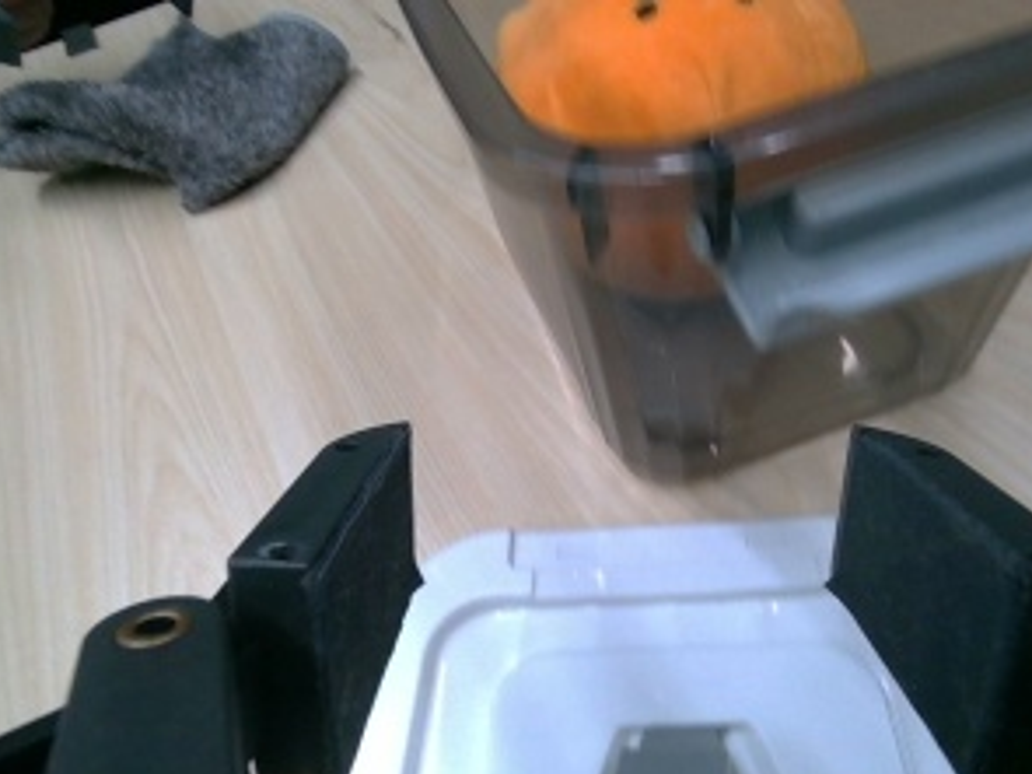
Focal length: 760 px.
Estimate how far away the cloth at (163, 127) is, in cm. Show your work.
Actual size ≈ 16.5 cm
Opposite edges: (52, 171), (345, 56)
Apparent size = sqrt((345 - 52)^2 + (171 - 56)^2) = 315 px
Depth = focal length * actual size / apparent size = 760 * 16.5 / 315 = 39.8 cm
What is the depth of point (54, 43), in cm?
53.8
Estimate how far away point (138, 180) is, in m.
0.405
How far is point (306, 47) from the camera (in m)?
0.412
